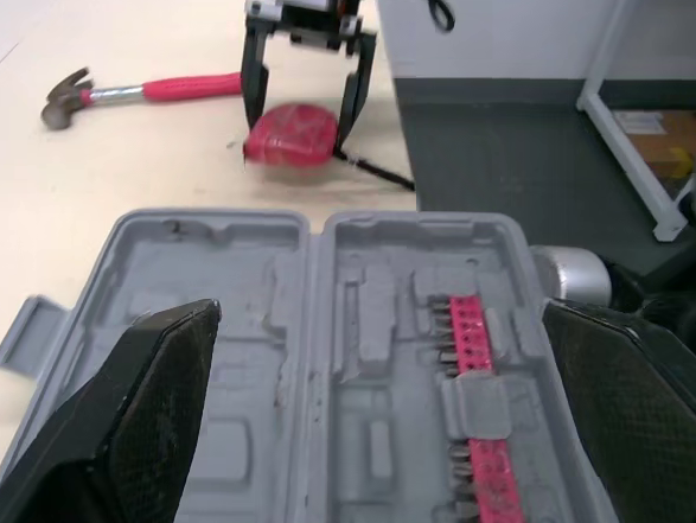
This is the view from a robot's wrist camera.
- Camera-to-point at (308, 278) range? Use millimetres.
- About 260 millimetres.
- The point at (205, 184) further away than the point at (78, 308)? Answer yes or no.
- Yes.
- Check which of the point at (509, 250) and the point at (403, 463) is farther from the camera.
- The point at (509, 250).
- depth from camera for the point at (554, 451)
Use millimetres.
- About 207 millimetres.
- What's the camera's distance to the point at (439, 495)? Use millimetres.
- About 197 millimetres.
- Please determine how far apart the point at (439, 495) and the point at (403, 463) are. Use millimetres.
- About 19 millimetres.
